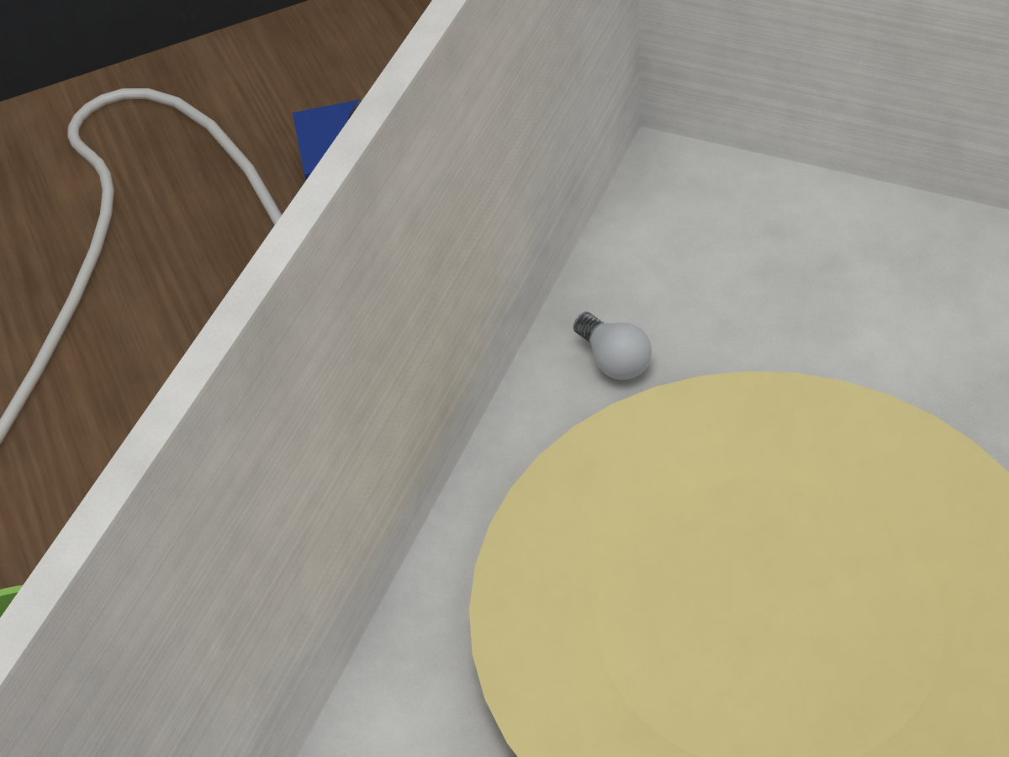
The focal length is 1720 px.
Judging by eye, the bulb at (615, 346) is 79.0 centimeters from the camera.
Measured from the camera, the plate at (750, 580) is 72.8 centimeters away.
Of the two, the spot at (819, 240) and the spot at (532, 592), the farther is the spot at (819, 240).
